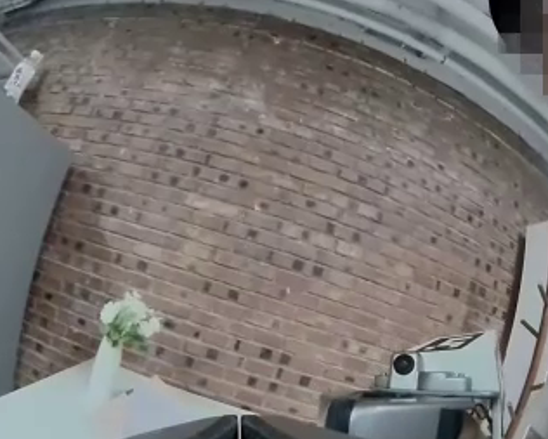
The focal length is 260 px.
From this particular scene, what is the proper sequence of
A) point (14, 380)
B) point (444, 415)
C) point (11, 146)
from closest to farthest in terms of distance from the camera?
point (444, 415)
point (11, 146)
point (14, 380)

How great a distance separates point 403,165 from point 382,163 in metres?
0.11

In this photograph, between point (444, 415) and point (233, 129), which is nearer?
point (444, 415)

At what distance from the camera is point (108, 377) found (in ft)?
1.72

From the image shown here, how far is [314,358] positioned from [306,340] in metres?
0.08

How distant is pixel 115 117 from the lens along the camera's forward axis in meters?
1.04

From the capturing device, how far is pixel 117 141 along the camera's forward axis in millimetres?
1004

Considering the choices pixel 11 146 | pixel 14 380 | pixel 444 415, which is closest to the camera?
pixel 444 415

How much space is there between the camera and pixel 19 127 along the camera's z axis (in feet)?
1.95

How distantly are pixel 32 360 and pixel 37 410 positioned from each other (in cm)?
58.2

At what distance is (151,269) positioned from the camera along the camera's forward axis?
0.88m

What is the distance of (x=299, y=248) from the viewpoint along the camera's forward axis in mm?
980

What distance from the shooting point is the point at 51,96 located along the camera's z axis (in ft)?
3.40

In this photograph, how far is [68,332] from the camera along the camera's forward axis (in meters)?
0.76

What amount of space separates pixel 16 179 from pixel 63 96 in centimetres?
66.9

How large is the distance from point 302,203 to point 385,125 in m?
0.58

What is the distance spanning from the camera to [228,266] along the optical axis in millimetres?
925

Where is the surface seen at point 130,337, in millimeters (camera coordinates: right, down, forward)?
(-359, 285, 548)

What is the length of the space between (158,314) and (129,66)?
1165 millimetres

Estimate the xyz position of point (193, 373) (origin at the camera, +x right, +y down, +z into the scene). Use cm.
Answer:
(-28.6, 54.9, 79.9)

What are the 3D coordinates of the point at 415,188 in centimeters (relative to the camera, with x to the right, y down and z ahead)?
(61.8, -15.6, 113.2)

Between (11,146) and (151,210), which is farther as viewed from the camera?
(151,210)

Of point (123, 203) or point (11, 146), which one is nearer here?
point (11, 146)
